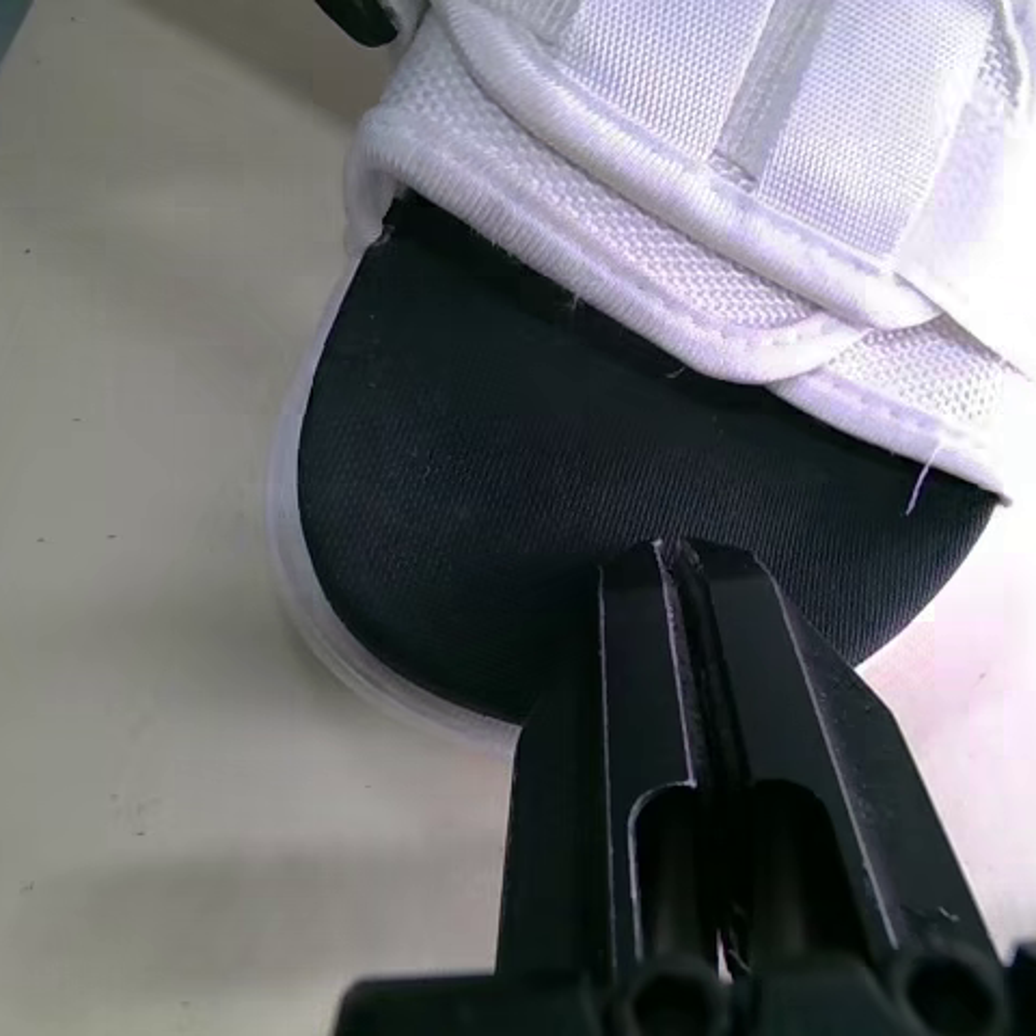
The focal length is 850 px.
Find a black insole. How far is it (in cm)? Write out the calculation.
Location: (499, 437)
Edges: (506, 717), (686, 370)
Span in pixels = √((686 - 506)² + (717 - 370)²) = 391 px
True span ≈ 4.6 cm
Distance = focal length · true span / span in pixels = 850 · 4.6 / 391 = 10.0 cm
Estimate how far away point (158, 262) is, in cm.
12.1
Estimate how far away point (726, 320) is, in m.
0.10
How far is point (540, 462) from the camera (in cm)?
9.9
